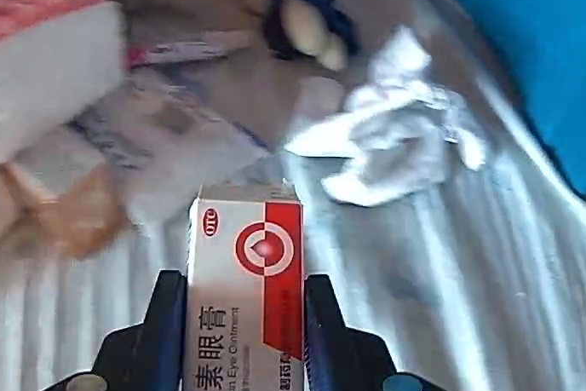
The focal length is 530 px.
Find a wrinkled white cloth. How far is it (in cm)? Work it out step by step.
Location: (403, 129)
Edges: (331, 197), (448, 89)
Apparent size = √((448 - 331)² + (197 - 89)²) = 159 px
Physical size ≈ 7.1 cm
Depth = focal length × physical size / apparent size = 530 × 7.1 / 159 = 23.7 cm
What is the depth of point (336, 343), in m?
0.093
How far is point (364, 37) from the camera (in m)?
0.305
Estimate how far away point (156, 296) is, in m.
0.107
